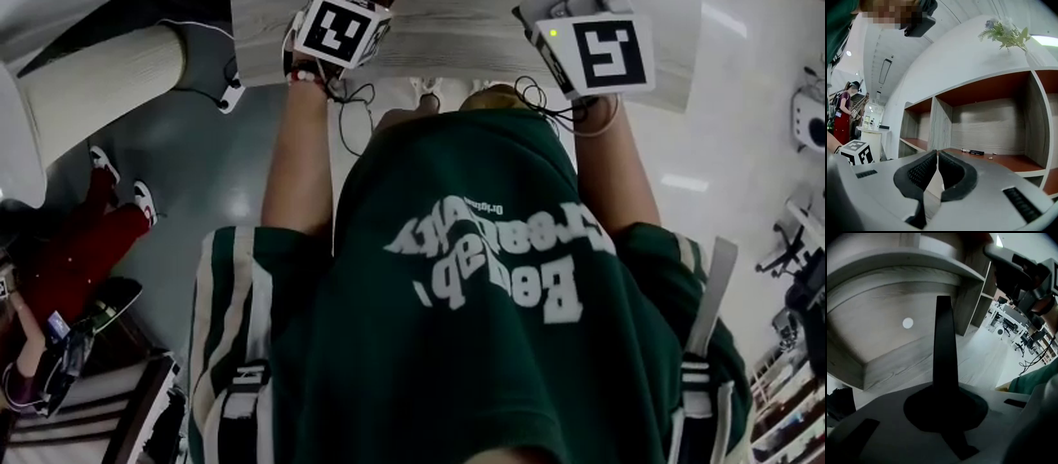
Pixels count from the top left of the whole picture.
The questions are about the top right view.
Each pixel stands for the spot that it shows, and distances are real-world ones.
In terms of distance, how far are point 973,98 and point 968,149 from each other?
0.671 feet

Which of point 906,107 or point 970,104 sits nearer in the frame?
point 970,104

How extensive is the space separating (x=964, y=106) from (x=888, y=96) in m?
4.93

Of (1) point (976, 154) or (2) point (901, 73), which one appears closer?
(1) point (976, 154)

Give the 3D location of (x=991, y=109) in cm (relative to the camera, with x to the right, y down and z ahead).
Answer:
(19.1, -2.5, 23.5)

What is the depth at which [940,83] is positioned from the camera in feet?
1.66

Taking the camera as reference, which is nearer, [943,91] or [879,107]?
[943,91]

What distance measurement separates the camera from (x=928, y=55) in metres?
0.94

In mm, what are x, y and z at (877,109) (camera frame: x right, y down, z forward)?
(-4589, -462, 3600)

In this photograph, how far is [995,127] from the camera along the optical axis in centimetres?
21.5

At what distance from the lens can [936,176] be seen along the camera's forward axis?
0.29m

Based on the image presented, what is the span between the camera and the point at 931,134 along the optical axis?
249mm

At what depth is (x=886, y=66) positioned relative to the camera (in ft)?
4.16

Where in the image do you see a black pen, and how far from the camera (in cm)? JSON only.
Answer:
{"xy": [975, 152], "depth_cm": 21.5}

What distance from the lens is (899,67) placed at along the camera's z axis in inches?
68.20

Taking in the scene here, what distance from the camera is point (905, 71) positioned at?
76.57 inches

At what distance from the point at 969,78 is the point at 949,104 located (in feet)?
0.66

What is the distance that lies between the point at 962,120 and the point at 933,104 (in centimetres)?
14.7
